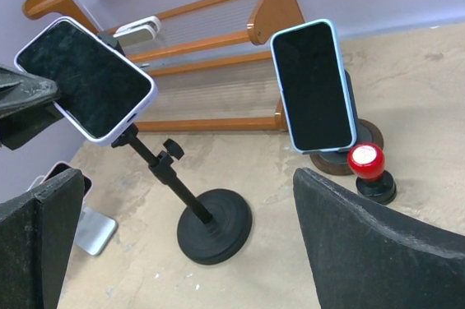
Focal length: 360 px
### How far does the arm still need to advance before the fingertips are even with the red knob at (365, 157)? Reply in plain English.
The gripper's remaining advance to be level with the red knob at (365, 157) is 13.3 cm.

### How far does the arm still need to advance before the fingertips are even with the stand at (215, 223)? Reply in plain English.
The gripper's remaining advance to be level with the stand at (215, 223) is 13.2 cm.

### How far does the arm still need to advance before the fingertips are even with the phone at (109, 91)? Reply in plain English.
The gripper's remaining advance to be level with the phone at (109, 91) is 14.8 cm.

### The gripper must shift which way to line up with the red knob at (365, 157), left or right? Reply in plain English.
To reach the red knob at (365, 157), the hand has to go right.

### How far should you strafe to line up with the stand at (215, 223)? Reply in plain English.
Centering the tool tip on the stand at (215, 223) calls for a sideways translation of 3.3 cm to the right.

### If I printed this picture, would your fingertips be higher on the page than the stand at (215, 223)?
Yes.

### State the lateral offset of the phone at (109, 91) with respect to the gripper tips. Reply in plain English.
The side-to-side move that centers the gripper on the phone at (109, 91) is 7.1 cm to the left.

